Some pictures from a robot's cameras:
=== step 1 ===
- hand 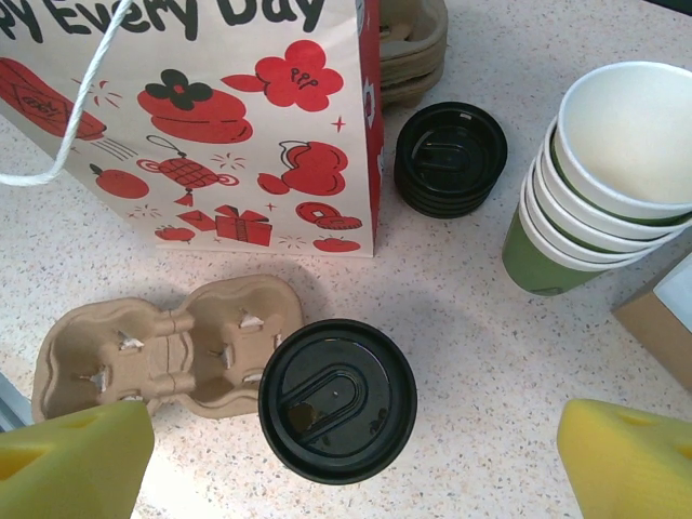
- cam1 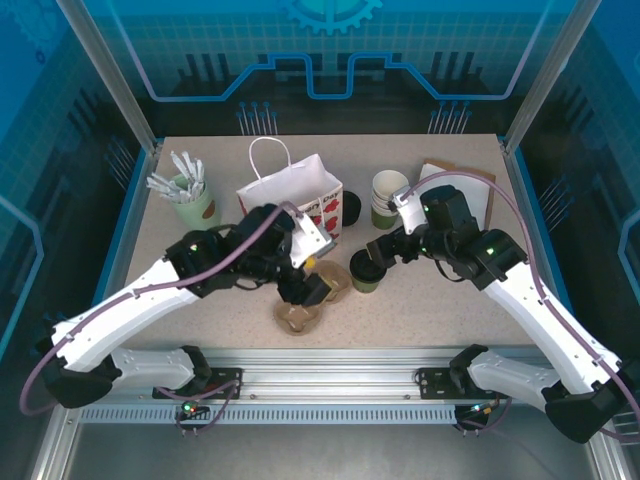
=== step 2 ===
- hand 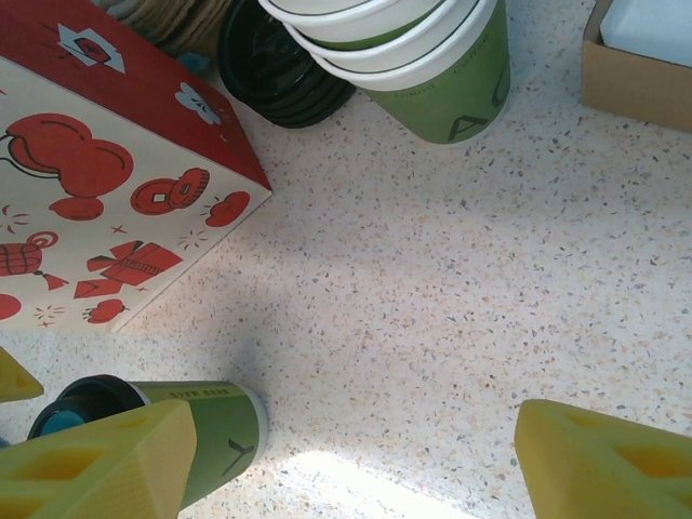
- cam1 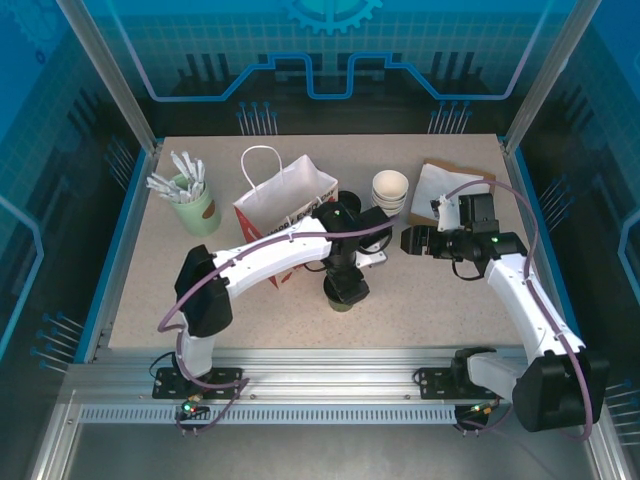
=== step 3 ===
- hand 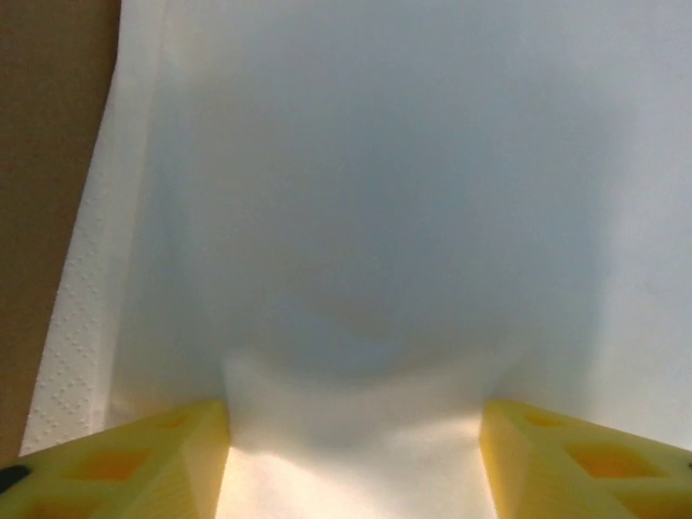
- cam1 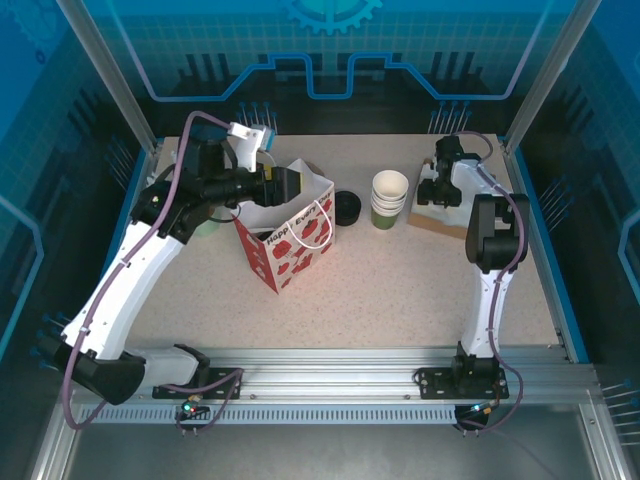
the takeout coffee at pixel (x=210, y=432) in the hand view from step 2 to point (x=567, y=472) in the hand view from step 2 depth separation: 0.169 meters
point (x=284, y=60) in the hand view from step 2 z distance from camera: 0.278 meters
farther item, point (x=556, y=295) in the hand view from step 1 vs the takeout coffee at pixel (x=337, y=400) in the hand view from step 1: point (x=556, y=295) in the hand view from step 1
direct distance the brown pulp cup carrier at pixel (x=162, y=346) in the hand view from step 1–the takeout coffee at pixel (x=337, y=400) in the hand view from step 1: 0.169 meters
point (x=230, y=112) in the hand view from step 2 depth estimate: 0.339 meters
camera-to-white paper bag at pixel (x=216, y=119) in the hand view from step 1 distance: 0.222 meters
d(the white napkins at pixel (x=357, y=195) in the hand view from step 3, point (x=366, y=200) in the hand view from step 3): 0.002 meters
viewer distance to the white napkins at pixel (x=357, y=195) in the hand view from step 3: 0.087 meters
